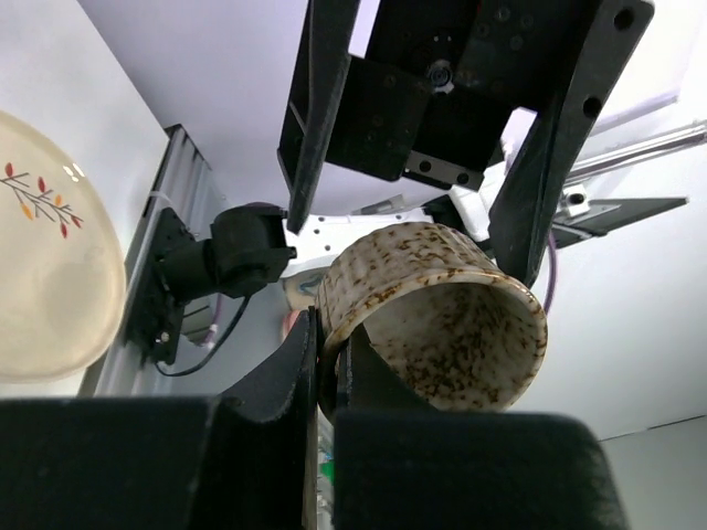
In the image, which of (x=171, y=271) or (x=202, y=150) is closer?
(x=171, y=271)

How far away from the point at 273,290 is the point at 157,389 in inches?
18.10

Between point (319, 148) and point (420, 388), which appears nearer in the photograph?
point (319, 148)

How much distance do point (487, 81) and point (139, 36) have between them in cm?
56.1

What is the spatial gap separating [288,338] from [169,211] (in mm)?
487

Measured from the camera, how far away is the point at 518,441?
0.031 meters

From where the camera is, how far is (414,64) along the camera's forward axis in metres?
0.196

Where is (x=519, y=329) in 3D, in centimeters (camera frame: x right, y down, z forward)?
(5.5, 2.0, 14.2)

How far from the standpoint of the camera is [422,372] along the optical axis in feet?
0.551

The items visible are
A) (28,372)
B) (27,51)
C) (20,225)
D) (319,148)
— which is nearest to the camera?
(319,148)

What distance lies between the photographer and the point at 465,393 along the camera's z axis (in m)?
0.158

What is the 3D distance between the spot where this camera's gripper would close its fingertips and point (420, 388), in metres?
0.045

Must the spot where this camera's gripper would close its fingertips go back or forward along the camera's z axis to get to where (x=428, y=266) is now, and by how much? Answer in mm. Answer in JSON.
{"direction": "back", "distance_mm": 34}

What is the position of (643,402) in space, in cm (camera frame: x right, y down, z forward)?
(113.0, 52.2, 165.6)

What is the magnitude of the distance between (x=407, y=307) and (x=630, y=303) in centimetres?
124.6

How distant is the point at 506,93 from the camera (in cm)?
18.8

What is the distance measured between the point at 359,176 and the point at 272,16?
29.9cm

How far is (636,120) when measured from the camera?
2.598 feet

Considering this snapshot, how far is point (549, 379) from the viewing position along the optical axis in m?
1.441

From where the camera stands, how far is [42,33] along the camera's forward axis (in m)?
0.417

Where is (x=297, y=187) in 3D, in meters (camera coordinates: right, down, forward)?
(-0.018, -0.027, 0.143)

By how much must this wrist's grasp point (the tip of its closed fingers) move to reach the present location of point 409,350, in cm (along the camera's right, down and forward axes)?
(2.8, 1.5, 2.1)

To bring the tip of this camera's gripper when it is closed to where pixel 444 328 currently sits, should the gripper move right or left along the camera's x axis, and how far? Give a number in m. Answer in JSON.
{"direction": "right", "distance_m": 0.042}

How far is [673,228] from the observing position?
3.184 feet

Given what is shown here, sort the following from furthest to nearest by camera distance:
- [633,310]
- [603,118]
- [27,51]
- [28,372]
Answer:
[633,310] > [603,118] > [27,51] > [28,372]

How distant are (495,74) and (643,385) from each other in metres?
1.764
